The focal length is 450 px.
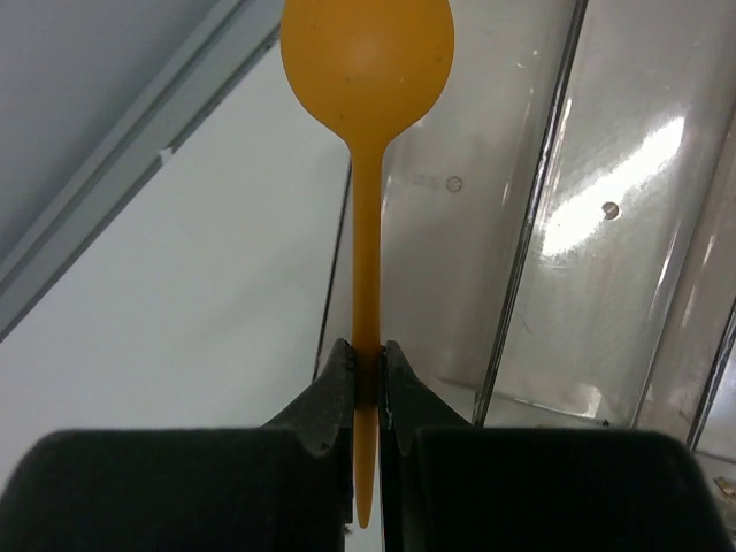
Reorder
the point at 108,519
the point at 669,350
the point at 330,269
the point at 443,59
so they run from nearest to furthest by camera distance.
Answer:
the point at 108,519, the point at 443,59, the point at 669,350, the point at 330,269

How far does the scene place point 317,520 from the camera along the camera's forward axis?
0.056 m

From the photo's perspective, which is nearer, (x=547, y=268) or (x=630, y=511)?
(x=630, y=511)

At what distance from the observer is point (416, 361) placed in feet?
0.852

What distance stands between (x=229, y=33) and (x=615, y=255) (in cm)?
25.5

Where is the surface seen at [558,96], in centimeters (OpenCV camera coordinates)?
(9.1, -9.0, 22.1)

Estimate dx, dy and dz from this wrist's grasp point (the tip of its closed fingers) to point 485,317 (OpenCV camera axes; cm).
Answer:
(6.3, -0.2, 9.6)

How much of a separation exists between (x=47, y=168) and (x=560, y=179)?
0.324 m

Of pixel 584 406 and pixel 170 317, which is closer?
pixel 584 406

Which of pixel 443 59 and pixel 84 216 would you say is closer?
pixel 443 59

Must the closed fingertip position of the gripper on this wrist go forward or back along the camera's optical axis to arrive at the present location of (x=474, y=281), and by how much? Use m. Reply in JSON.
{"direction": "forward", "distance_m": 0.096}

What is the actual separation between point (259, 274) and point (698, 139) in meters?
0.243

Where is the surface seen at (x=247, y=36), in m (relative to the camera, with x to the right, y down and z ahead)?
(-0.075, -0.146, 0.269)

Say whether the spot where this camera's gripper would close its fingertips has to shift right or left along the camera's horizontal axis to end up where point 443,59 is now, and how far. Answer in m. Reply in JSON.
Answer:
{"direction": "right", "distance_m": 0.018}

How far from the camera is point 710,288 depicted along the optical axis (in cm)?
21.4

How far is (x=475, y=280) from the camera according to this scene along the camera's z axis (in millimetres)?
244

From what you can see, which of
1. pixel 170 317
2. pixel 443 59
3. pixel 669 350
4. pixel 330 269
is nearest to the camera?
pixel 443 59

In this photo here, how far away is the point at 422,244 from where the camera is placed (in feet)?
0.819

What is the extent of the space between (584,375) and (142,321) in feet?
0.930

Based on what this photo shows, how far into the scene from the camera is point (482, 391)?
25.1cm

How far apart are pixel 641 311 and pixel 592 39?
0.134 m

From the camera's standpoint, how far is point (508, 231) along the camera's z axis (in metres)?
0.236

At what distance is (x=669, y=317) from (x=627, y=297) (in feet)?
0.072

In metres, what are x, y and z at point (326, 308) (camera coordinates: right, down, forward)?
(-0.029, 0.018, 0.273)

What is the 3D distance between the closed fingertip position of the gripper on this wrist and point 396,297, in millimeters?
111

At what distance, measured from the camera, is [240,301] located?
0.289 m

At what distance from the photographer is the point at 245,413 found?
0.298 metres
